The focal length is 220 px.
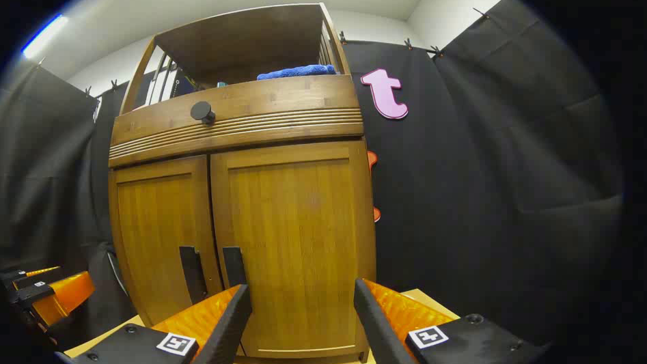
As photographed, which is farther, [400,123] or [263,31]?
[400,123]

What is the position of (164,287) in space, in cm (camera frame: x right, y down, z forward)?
(-33.3, 25.8, 32.5)

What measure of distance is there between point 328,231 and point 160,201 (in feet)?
1.104

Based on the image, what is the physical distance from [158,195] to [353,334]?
0.526 meters

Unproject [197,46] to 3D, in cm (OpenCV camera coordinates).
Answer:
(-43.4, -58.2, 55.9)

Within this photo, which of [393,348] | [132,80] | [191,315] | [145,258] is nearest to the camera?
[393,348]

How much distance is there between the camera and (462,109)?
939 mm

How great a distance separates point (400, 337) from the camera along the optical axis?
70 millimetres

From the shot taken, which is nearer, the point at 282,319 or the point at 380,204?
the point at 282,319

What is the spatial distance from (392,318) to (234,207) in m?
0.335

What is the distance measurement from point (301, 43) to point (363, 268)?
88.6 cm

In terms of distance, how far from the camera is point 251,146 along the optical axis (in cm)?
38.2

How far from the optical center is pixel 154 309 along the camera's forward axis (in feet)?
1.027

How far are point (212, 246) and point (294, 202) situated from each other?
18.3 centimetres

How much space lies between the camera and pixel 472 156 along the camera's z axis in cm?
91.9

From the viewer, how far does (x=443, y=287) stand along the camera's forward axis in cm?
85.4

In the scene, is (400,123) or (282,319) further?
(400,123)

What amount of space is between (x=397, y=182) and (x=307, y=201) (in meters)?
0.616

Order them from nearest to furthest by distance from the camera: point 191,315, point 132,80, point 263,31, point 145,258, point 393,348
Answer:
1. point 393,348
2. point 191,315
3. point 145,258
4. point 132,80
5. point 263,31

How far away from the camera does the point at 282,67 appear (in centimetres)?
85.3

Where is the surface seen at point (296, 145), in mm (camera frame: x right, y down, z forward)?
(-47, -75, 382)

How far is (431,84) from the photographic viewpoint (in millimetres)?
950

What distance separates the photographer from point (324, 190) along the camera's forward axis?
1.232ft
